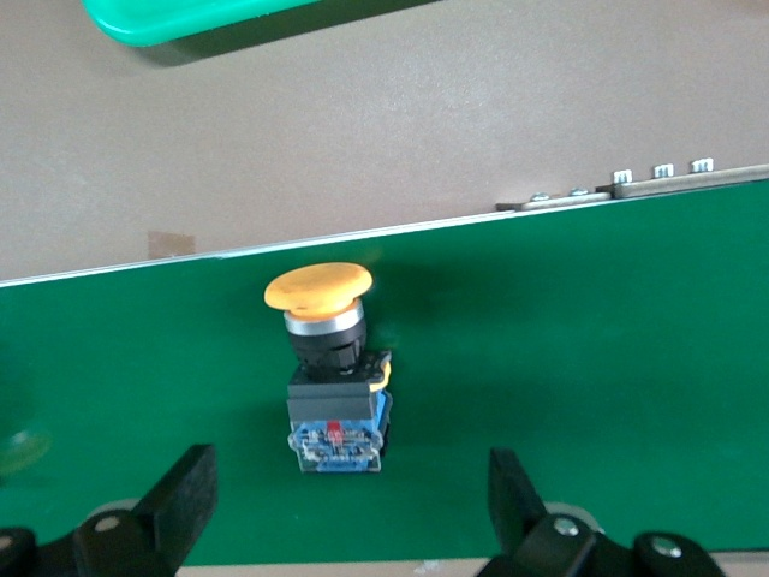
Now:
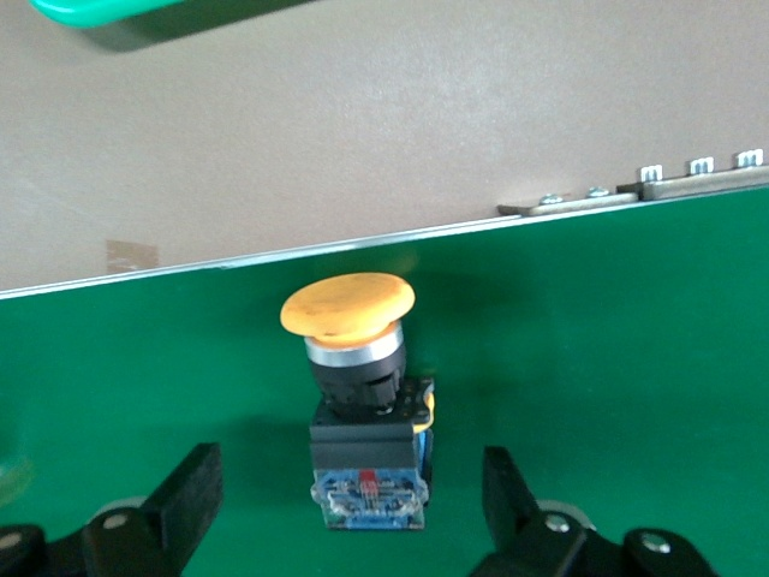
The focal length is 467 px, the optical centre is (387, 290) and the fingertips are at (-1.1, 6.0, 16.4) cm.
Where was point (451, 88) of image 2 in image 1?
[456, 101]
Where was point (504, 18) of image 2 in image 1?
[503, 42]
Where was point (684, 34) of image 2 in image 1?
[657, 58]
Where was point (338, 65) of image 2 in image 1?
[358, 80]
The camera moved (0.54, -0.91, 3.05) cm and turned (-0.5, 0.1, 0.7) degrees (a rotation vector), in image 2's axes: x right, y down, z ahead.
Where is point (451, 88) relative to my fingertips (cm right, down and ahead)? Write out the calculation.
In image 1: (456, 101)
Lens distortion: small
With the camera's turn undone = (456, 101) rotated by (0.5, -0.1, -0.7) degrees = (453, 95)
Parallax in y = 95 − 88 = 7 px, too small to triangulate
Depth ≈ 20.4 cm
Right of the camera = (x − centre x) × depth ÷ focal length = (451 − 387) × 20.4 ÷ 467 = 2.8 cm
Down from the camera = (y − centre y) × depth ÷ focal length = (88 − 290) × 20.4 ÷ 467 = -8.8 cm
Offset = (right, down, depth) − fingertips = (2.8, -8.8, 20.4) − (-1.1, 6.0, 16.4) = (3.9, -14.8, 4.0) cm
If I closed now, would that point be between the fingertips? no
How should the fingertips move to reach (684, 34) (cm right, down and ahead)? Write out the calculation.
In image 1: (657, 58)
Lens distortion: small
With the camera's turn undone = (657, 58) rotated by (0.5, -0.1, -0.7) degrees = (654, 50)
Parallax in x = 654 − 684 = -30 px
Pixels from centre = 654 − 387 = 267 px
Depth = (focal length × move right − pixels from centre × move ahead) ÷ parallax = (467 × 0.54 − 267 × 3.05) ÷ (-30) = (252.18 − 814.35) ÷ (-30) = -562.17 ÷ (-30) = 18.7 cm
Right of the camera ≈ 12.0 cm
Down from the camera ≈ -10.4 cm
Offset = (right, down, depth) − fingertips = (12.0, -10.4, 18.7) − (-1.1, 6.0, 16.4) = (13.1, -16.4, 2.3) cm
If I closed now, would that point be between the fingertips? no
